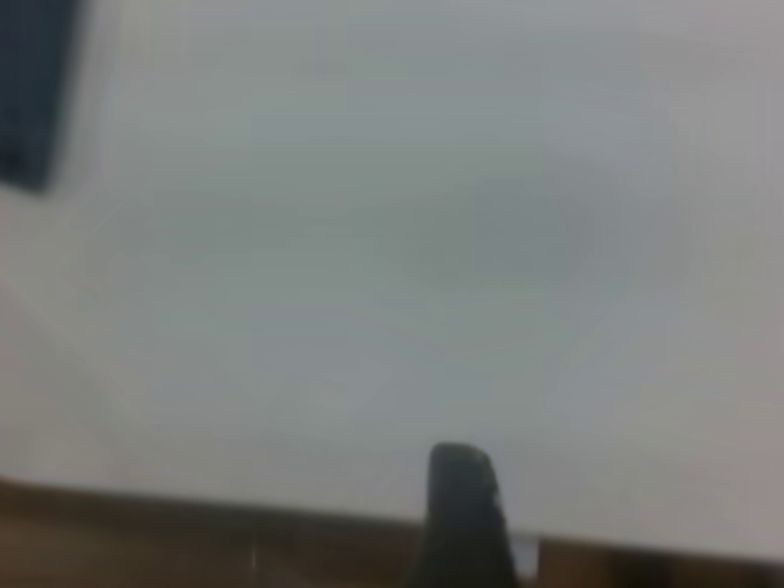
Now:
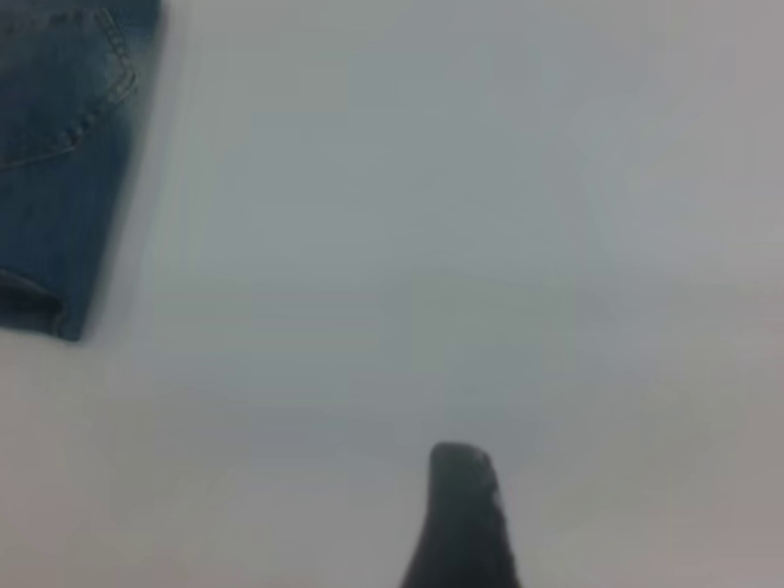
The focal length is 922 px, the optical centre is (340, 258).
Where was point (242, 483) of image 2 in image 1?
[222, 331]
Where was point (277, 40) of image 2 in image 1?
out of view
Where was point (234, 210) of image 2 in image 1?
[199, 40]
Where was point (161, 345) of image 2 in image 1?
[131, 191]
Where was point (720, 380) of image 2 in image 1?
[703, 220]
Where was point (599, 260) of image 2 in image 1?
[586, 93]
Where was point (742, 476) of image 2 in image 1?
[717, 316]
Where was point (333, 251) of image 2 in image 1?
[307, 86]
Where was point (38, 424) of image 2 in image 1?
[11, 274]
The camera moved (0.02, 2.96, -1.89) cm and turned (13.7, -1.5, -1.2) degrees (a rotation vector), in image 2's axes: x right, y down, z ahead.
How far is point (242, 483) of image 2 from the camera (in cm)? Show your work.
Same point in image 1: (222, 331)
Lens distortion: small
Without the rotation = (222, 331) rotated by (-13.7, 1.5, 1.2) degrees = (237, 559)
Shift in y = 559 − 483 = 76 px
Pixels from centre = 559 − 258 = 301 px
Depth = (focal length × move down − pixels from centre × move ahead) ÷ shift = (922 × 2.96 − 301 × (-1.89)) ÷ 76 = (2729.12 − (-568.89)) ÷ 76 = 3298.01 ÷ 76 = 43.4 cm
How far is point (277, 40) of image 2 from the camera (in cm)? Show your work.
Same point in image 1: out of view, so can't triangulate
Depth by eye ≈ 57.4 cm
